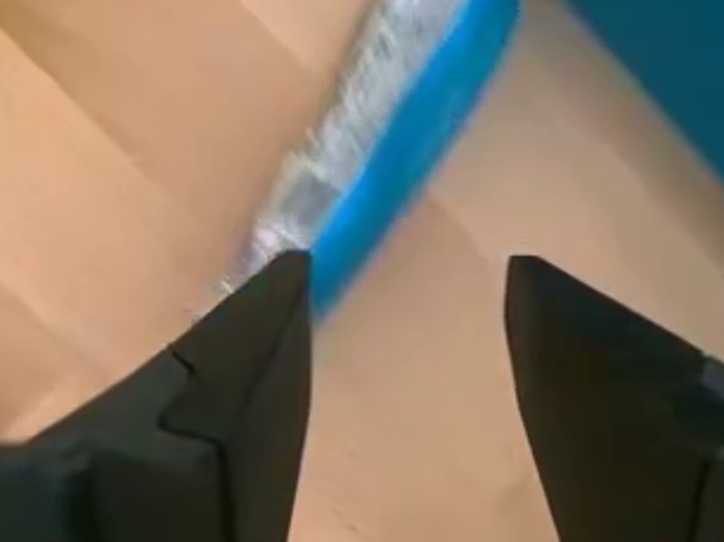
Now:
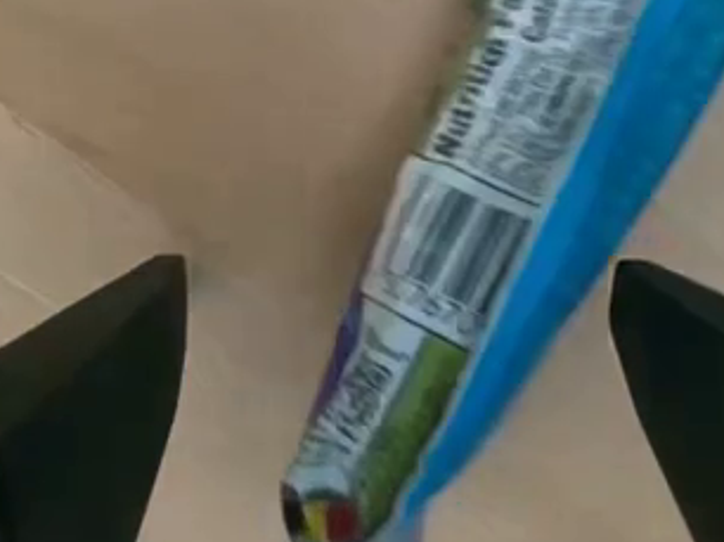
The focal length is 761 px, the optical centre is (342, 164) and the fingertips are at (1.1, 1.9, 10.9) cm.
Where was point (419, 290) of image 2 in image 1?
[284, 219]
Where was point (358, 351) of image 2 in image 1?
[254, 246]
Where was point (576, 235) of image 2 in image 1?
[367, 203]
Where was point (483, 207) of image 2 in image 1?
[328, 184]
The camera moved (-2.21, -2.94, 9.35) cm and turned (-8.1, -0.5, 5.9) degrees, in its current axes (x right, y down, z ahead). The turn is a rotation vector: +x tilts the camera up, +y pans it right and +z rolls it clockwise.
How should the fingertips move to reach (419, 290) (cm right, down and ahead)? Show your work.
Match in image 1: (284, 219)
Lens distortion: small
Corrected for the turn = (284, 219) rotated by (8.1, 0.5, -5.9) degrees = (291, 117)
Parallax in y = 117 - 290 = -173 px
Pixels from centre = 117 - 164 = -47 px
Depth = (focal length × move down - pixels from centre × move ahead) / parallax = (761 × (-2.94) - (-47) × 9.35) / (-173) = (-2237.34 - (-439.45)) / (-173) = -1797.89 / (-173) = 10.4 cm
Right of the camera = (x - centre x) × depth / focal length = (419 - 342) × 10.4 / 761 = 1.1 cm
Down from the camera = (y - centre y) × depth / focal length = (290 - 164) × 10.4 / 761 = 1.7 cm
From the fingertips = (right, down, depth) - fingertips = (1.1, 1.7, 10.4) - (1.1, 1.9, 10.9) = (0.0, -0.2, -0.5) cm
If I closed now, would that point be between the fingertips? yes
